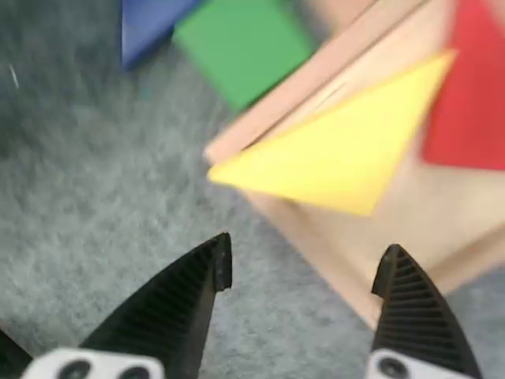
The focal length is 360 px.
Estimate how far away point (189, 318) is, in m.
0.091
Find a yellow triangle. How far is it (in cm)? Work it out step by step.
Position in the image: (340, 151)
Endpoints: (328, 108), (376, 203)
Size in the image = √((376 − 328)² + (203 − 108)²) = 106 px
Actual size ≈ 4.5 cm
Distance = focal length × actual size / size in the image = 360 × 4.5 / 106 = 15.3 cm
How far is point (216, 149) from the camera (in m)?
0.140
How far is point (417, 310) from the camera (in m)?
0.091
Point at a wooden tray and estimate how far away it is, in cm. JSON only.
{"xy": [443, 238], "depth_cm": 16.7}
